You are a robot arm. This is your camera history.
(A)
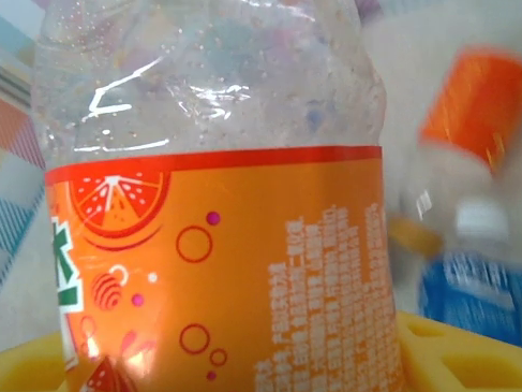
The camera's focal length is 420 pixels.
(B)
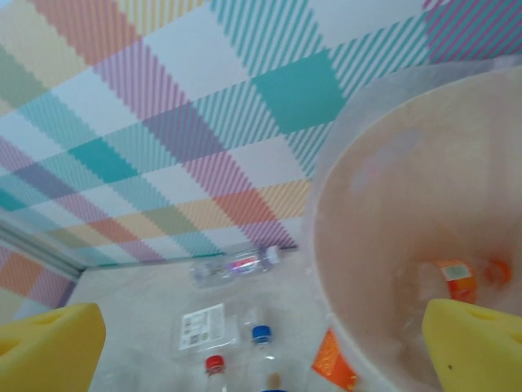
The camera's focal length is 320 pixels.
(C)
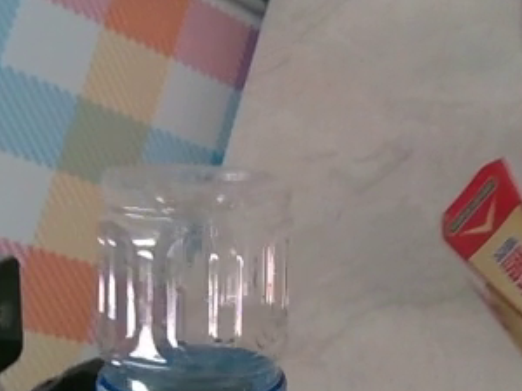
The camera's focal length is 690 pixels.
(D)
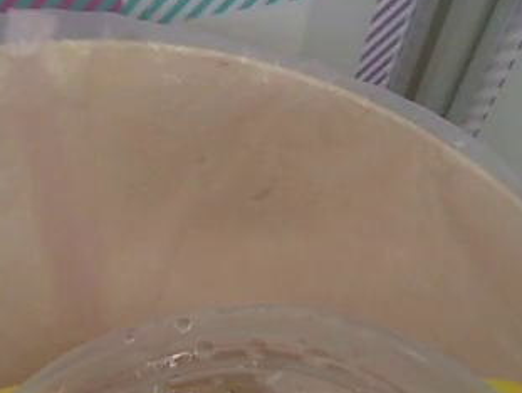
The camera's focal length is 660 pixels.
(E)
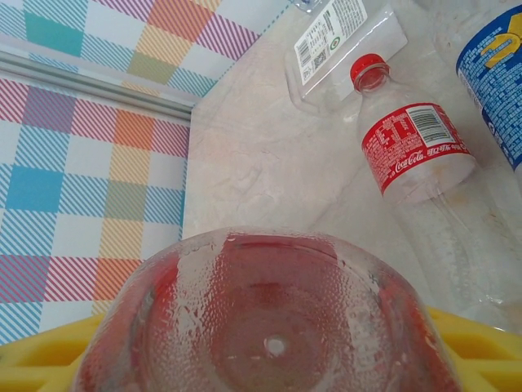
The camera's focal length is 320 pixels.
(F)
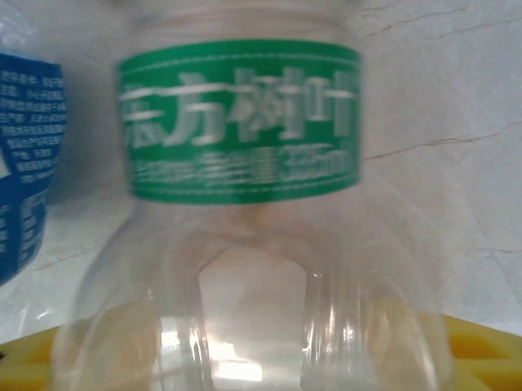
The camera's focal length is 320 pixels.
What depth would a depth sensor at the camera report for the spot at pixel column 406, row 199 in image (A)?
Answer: 12.6 inches.
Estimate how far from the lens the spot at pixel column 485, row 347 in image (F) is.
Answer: 2.6 inches.
